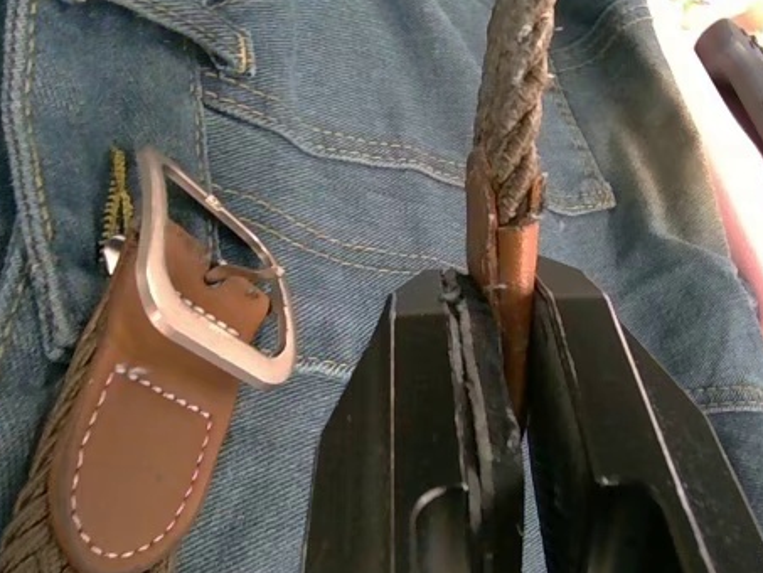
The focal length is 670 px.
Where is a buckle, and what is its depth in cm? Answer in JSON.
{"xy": [172, 317], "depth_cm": 12.1}
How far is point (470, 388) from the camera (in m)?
0.068
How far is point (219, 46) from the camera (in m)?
0.177
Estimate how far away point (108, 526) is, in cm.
10.8
